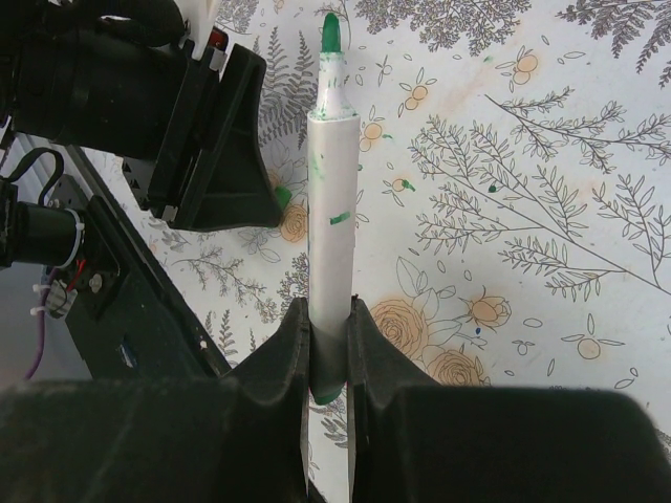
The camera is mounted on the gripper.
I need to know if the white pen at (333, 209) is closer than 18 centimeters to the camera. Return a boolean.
true
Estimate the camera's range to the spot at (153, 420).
3.2 centimeters
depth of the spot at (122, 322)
39.4 centimeters
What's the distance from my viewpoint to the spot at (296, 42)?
31.5 centimeters
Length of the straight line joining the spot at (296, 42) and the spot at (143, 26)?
15.3 centimeters
